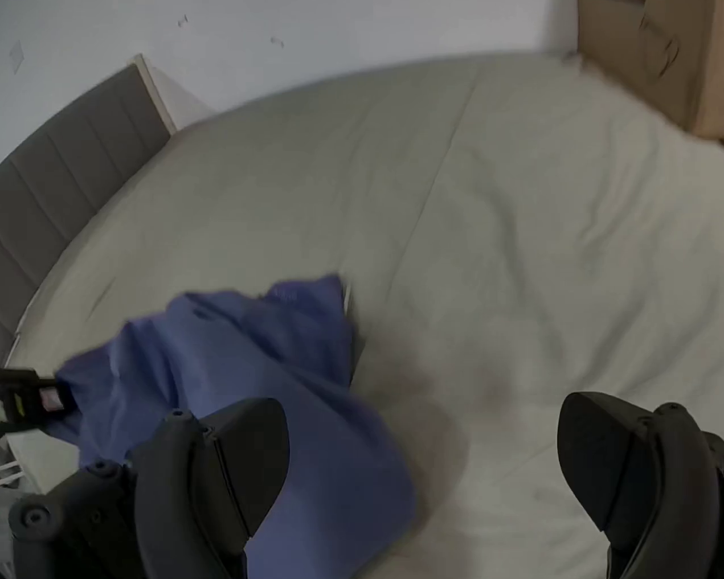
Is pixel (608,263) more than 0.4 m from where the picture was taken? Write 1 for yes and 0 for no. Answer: 0
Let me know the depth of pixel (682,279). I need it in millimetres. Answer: about 176 mm
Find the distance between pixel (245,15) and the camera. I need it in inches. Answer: about 29.6 in
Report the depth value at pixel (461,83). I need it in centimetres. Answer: about 54.3 cm
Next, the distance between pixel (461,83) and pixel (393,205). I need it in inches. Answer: about 16.3 in
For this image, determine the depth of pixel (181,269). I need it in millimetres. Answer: about 399 mm
